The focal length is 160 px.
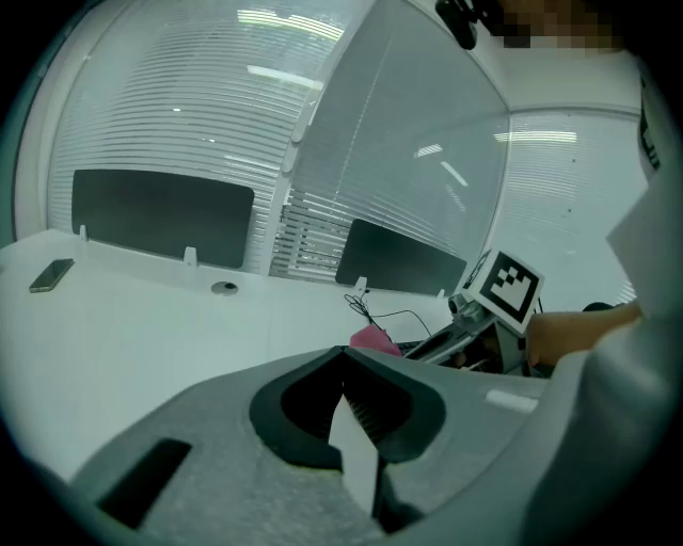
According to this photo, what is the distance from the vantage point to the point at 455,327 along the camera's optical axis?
0.546 feet

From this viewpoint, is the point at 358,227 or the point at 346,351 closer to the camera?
the point at 346,351

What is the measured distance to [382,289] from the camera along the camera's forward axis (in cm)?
67.8

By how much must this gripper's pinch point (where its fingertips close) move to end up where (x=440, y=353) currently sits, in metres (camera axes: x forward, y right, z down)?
(0.023, 0.088, 0.028)

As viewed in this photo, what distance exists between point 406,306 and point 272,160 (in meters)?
0.673

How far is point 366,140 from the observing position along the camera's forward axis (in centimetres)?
46.2

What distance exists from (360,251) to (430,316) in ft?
1.227

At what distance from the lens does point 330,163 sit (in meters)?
0.459

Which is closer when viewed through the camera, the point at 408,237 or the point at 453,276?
the point at 408,237

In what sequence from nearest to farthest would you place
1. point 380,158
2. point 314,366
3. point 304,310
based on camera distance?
point 314,366
point 304,310
point 380,158

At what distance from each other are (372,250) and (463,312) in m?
0.441

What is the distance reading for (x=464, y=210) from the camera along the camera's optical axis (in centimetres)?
73.5

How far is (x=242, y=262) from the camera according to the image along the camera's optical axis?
442 millimetres

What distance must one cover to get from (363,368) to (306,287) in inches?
17.82

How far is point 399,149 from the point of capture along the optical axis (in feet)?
1.670

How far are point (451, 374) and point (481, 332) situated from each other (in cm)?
9.2

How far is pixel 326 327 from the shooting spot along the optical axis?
1.158 ft

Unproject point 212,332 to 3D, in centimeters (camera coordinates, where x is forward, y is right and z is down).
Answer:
(22.8, -22.7, 11.0)

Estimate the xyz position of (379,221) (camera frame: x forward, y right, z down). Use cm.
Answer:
(58.9, 14.1, -18.6)

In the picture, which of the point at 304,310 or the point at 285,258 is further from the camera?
the point at 285,258

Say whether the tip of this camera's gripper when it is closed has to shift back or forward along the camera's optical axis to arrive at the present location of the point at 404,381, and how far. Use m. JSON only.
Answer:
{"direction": "back", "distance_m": 0.047}

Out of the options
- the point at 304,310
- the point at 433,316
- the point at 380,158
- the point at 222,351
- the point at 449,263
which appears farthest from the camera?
the point at 449,263

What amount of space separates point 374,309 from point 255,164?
0.566 metres

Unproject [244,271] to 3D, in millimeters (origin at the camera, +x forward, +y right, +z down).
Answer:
(470, -311, 4)

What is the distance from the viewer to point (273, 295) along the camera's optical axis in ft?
1.335

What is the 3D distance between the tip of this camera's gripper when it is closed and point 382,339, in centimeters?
8.3

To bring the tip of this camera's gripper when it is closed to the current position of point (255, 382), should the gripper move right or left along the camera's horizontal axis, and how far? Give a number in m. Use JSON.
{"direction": "left", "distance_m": 0.047}
